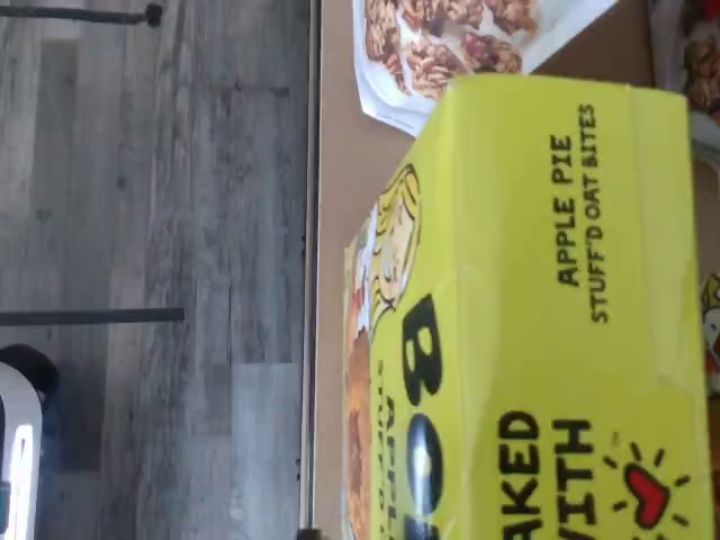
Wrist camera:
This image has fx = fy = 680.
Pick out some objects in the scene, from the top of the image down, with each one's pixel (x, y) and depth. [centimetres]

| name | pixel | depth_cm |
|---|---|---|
| white snack bag | [407, 52] | 23.6 |
| yellow-green snack box | [523, 353] | 11.8 |

